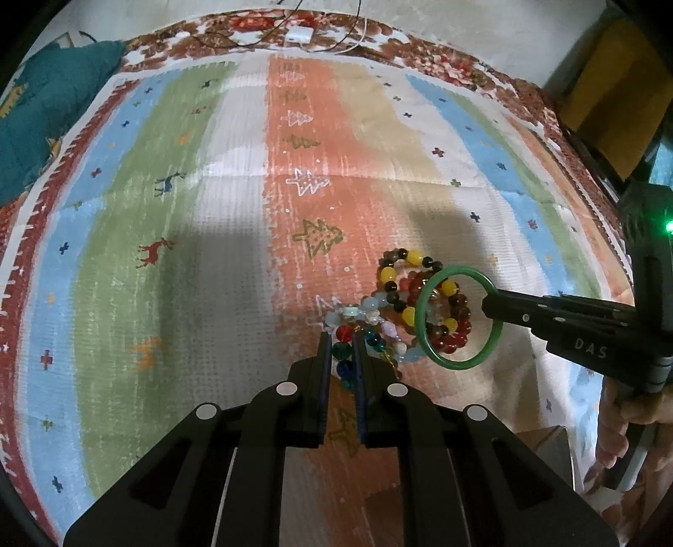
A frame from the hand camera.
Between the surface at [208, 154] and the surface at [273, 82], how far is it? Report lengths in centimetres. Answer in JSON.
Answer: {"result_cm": 21.6}
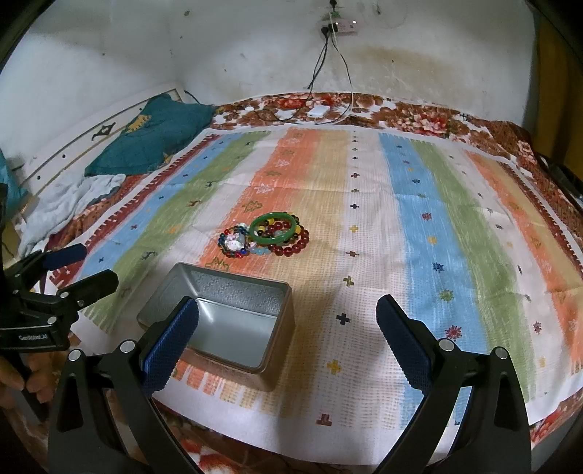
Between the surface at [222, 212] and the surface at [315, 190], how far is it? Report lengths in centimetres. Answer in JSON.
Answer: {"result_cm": 19.1}
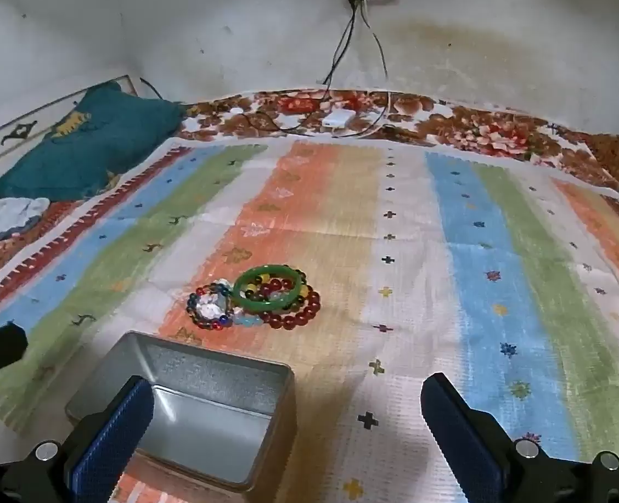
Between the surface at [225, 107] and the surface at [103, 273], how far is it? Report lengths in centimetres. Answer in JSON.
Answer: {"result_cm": 86.6}
